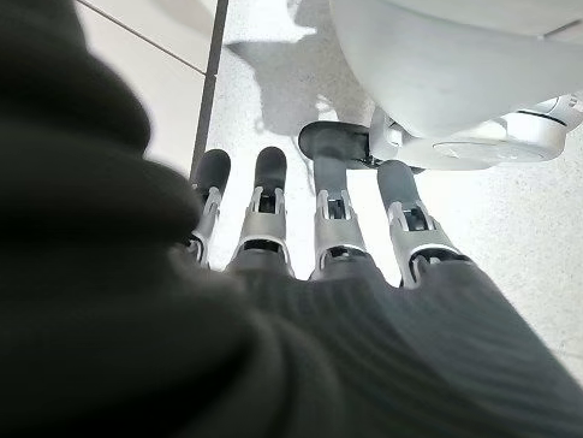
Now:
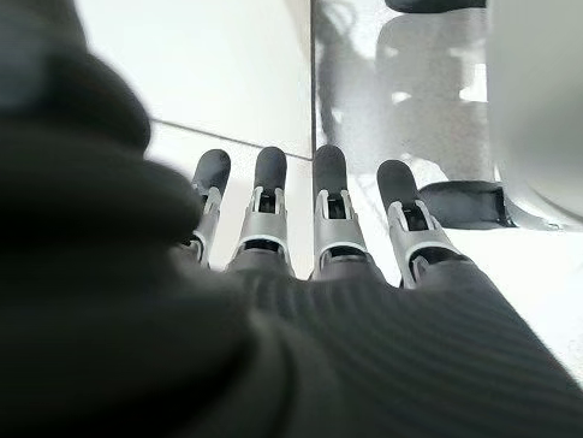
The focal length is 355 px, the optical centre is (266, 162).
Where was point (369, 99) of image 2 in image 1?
[278, 28]
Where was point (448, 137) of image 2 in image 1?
[342, 80]
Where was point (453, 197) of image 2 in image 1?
[333, 135]
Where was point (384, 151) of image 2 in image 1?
[283, 83]
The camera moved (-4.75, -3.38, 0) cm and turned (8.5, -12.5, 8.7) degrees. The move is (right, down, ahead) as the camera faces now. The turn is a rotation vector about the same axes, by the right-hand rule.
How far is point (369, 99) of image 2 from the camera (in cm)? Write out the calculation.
Same point in image 1: (278, 28)
Lens distortion: small
With the camera's turn undone = (278, 28) rotated by (-8.5, 12.5, -8.7) degrees = (338, 77)
Disparity in x = 338 − 369 = -31 px
Pixels from centre = 338 − 266 = 72 px
Depth = (focal length × move right − pixels from centre × move ahead) ÷ disparity = (355 × (-4.75) − 72 × 0) ÷ (-31) = (-1686.25 − 0) ÷ (-31) = -1686.25 ÷ (-31) = 54.4 cm
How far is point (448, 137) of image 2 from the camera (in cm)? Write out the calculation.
Same point in image 1: (342, 80)
Lens distortion: small
With the camera's turn undone = (342, 80) rotated by (-8.5, 12.5, -8.7) degrees = (415, 113)
Disparity in x = 415 − 448 = -33 px
Pixels from centre = 415 − 266 = 149 px
Depth = (focal length × move right − pixels from centre × move ahead) ÷ disparity = (355 × (-4.75) − 149 × 0) ÷ (-33) = (-1686.25 − 0) ÷ (-33) = -1686.25 ÷ (-33) = 51.1 cm
